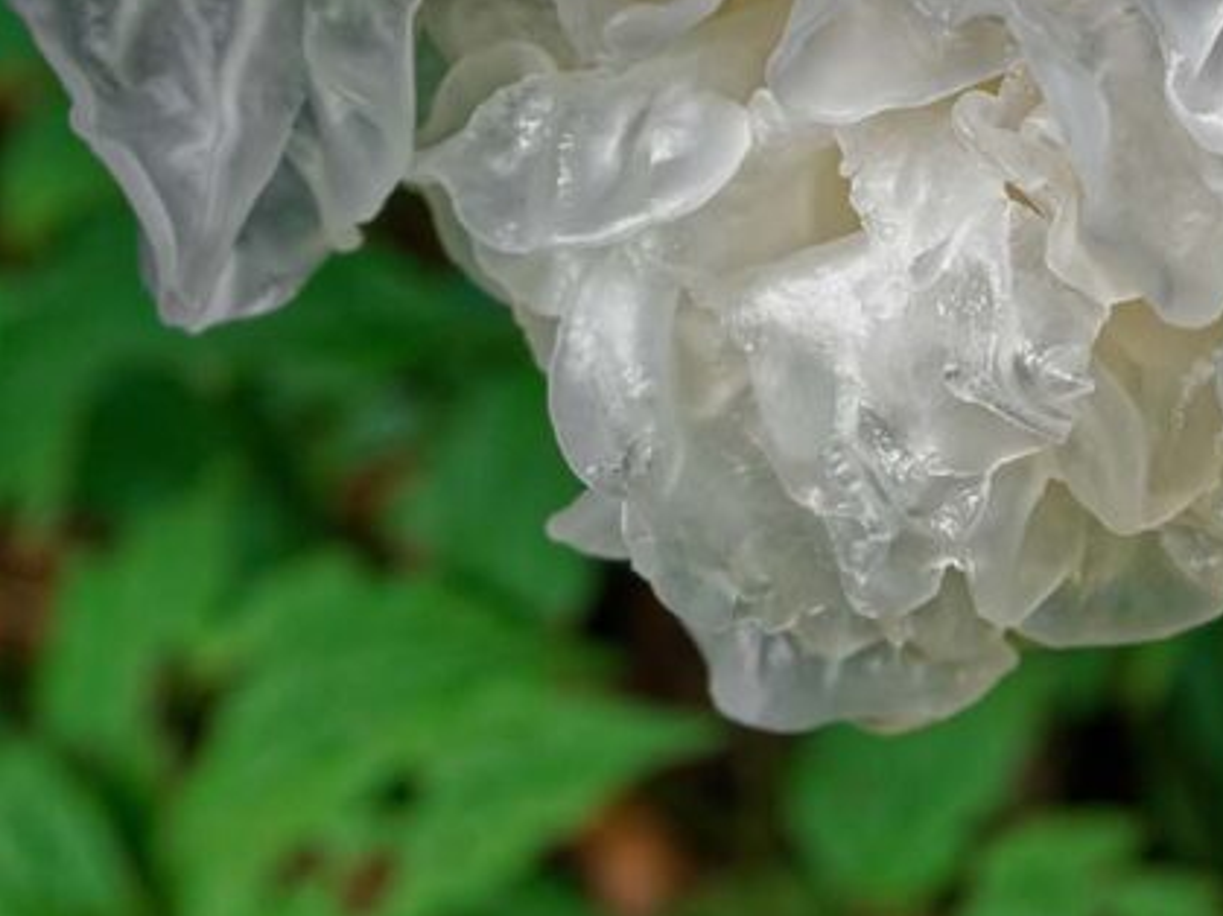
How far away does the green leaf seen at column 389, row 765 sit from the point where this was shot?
~28.4 cm
